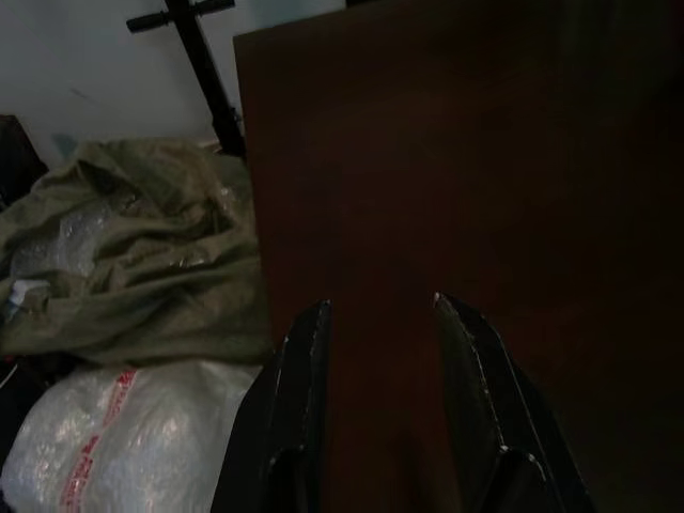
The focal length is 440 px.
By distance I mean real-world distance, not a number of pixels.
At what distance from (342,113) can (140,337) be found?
0.551 m

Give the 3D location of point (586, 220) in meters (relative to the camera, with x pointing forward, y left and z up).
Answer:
(0.243, -0.135, 0.021)

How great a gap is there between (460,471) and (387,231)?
0.192 metres

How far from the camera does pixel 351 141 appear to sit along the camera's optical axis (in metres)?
0.343

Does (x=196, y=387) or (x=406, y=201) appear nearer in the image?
(x=406, y=201)

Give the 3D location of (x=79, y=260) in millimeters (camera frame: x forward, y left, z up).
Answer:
(749, 458, -4)

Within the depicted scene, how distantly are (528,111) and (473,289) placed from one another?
178 mm

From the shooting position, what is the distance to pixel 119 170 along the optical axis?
31.60 inches

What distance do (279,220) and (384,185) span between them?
0.075 metres

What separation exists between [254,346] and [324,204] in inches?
20.97

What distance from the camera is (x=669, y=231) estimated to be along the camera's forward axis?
0.748 ft

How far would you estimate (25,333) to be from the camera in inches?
26.54

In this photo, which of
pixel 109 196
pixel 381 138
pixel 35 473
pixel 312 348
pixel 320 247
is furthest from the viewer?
pixel 109 196

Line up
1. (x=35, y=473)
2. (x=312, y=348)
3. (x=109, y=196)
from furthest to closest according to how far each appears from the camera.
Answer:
1. (x=109, y=196)
2. (x=35, y=473)
3. (x=312, y=348)

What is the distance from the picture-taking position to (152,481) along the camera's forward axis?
0.597m

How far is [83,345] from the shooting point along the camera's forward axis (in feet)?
2.284

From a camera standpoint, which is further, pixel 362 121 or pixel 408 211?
pixel 362 121

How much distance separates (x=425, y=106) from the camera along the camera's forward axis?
1.178 ft

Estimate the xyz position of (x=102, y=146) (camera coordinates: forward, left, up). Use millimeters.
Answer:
(815, 457, 209)

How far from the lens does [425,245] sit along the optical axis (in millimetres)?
254

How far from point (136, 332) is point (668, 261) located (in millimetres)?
728

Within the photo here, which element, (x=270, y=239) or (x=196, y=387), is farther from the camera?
(x=196, y=387)

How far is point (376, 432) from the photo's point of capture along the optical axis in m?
0.186
